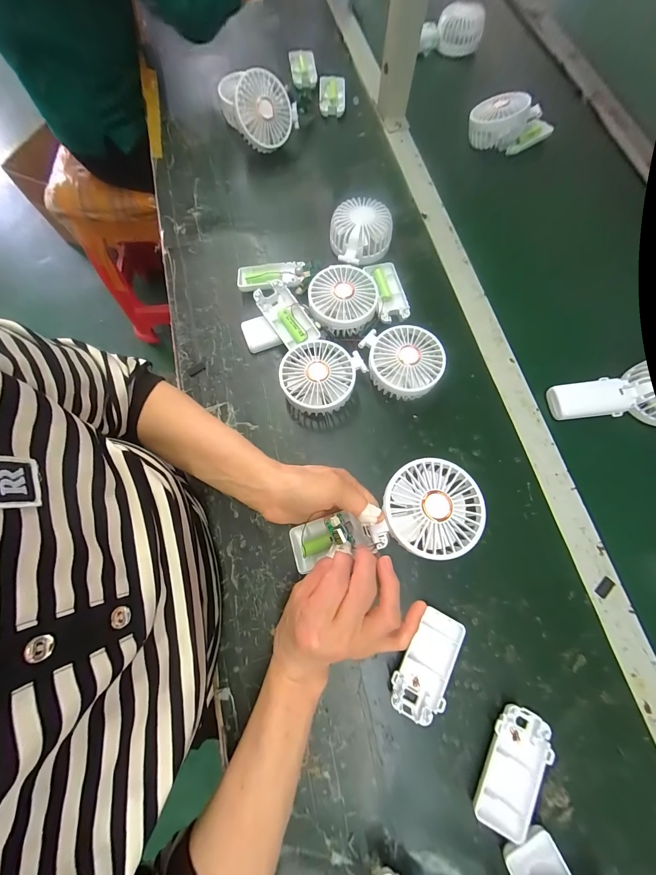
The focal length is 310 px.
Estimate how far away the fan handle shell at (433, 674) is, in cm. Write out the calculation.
Edge pixels: (455, 620), (406, 717)
True span ≈ 10.7 cm
Span in pixels = √((455 - 406)² + (717 - 620)²) = 109 px
Depth = focal length · true span / span in pixels = 310 · 10.7 / 109 = 30.4 cm
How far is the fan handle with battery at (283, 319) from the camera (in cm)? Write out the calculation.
Edge pixels: (274, 281), (317, 339)
True span ≈ 9.0 cm
Span in pixels = √((317 - 274)² + (339 - 281)²) = 72 px
Depth = focal length · true span / span in pixels = 310 · 9.0 / 72 = 38.8 cm
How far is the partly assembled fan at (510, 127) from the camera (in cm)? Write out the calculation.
Edge pixels: (468, 128), (553, 128)
True span ≈ 14.4 cm
Span in pixels = 553 - 468 = 85 px
Depth = focal length · true span / span in pixels = 310 · 14.4 / 85 = 52.5 cm
